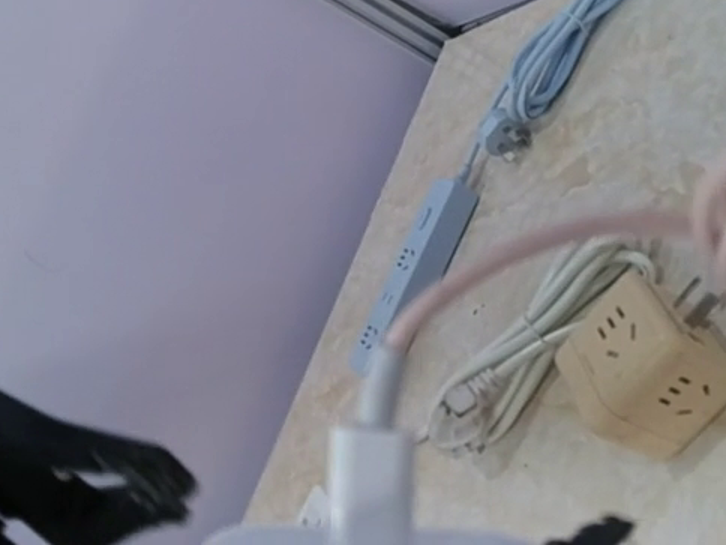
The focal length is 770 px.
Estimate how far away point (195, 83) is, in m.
0.797
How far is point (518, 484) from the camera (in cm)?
41.4
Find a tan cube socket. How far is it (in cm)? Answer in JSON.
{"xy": [648, 379], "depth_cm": 29.7}
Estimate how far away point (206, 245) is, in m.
0.788
